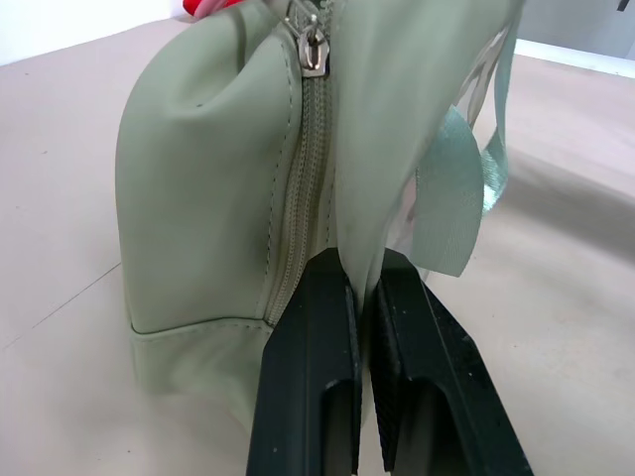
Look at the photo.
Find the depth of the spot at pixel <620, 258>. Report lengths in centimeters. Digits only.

26.8

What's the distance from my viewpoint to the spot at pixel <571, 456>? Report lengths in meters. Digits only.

0.169

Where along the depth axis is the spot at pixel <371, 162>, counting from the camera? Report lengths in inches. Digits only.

2.9

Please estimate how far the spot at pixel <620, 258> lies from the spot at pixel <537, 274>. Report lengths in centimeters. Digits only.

6.9

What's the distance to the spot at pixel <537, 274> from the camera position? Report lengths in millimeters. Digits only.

253

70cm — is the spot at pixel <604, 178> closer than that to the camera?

Yes

